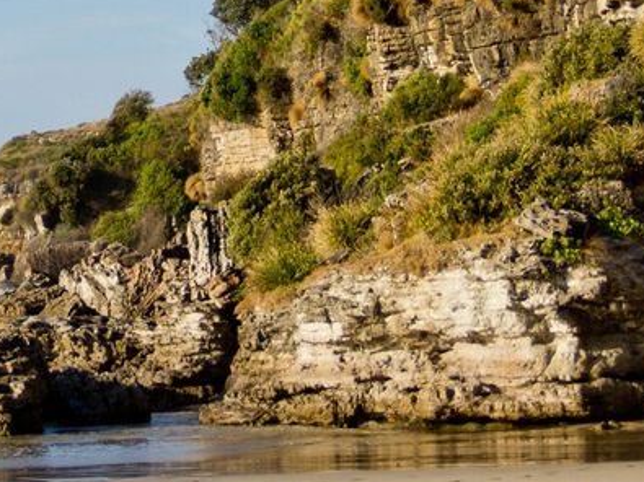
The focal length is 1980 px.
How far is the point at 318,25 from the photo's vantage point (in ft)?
106

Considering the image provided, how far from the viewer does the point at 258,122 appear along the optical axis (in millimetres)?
35562

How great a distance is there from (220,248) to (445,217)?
6.61 metres

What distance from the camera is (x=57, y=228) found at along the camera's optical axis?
54314 mm

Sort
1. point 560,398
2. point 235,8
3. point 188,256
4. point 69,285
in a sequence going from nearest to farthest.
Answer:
1. point 560,398
2. point 188,256
3. point 69,285
4. point 235,8

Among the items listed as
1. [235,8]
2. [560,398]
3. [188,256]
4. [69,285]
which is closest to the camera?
[560,398]

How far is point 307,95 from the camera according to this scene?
3270 cm

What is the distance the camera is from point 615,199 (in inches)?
656

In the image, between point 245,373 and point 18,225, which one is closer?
point 245,373

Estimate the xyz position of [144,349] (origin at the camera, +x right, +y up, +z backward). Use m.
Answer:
(-1.88, -1.15, -20.95)

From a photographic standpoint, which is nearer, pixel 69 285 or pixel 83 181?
pixel 69 285

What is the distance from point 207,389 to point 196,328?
67cm

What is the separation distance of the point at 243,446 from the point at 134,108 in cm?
4452

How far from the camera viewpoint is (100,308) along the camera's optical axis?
26529mm

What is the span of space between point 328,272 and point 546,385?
248 centimetres

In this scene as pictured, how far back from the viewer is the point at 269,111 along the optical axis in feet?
115

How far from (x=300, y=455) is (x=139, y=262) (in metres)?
13.4

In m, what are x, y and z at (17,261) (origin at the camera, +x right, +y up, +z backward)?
(-8.07, -0.54, -52.16)

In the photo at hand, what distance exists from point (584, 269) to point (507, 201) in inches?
49.3

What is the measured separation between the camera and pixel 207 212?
23406 mm

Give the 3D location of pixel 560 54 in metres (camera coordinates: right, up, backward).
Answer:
(2.37, 1.89, -20.66)

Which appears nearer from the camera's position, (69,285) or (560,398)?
(560,398)

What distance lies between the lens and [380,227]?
58.9 ft
